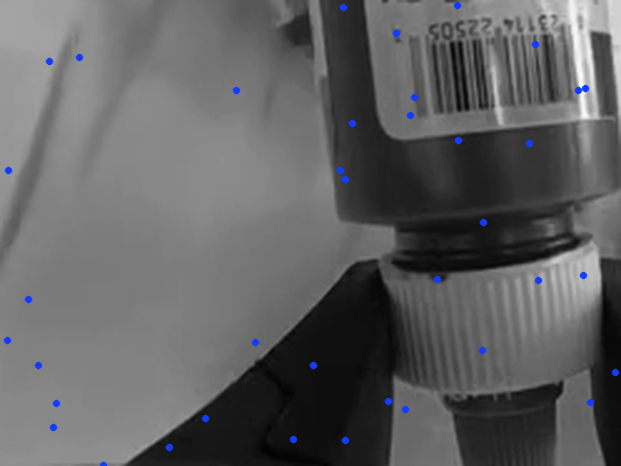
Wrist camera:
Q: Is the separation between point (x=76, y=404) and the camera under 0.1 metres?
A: no
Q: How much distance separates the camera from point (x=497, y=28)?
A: 0.083 metres
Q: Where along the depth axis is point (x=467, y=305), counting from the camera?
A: 0.089 metres
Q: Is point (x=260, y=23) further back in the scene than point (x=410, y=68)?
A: yes
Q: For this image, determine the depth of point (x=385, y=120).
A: 0.088 metres
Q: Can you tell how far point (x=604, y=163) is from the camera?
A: 0.088 metres
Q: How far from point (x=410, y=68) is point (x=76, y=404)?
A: 0.167 metres
